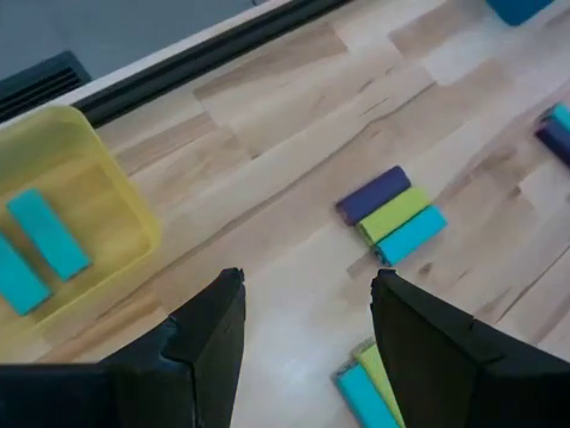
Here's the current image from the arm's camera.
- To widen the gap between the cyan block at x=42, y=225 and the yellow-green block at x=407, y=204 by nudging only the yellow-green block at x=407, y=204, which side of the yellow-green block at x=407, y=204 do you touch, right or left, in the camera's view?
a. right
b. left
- b. left
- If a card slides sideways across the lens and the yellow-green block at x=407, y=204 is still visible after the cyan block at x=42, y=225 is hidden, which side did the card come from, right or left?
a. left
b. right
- a. left
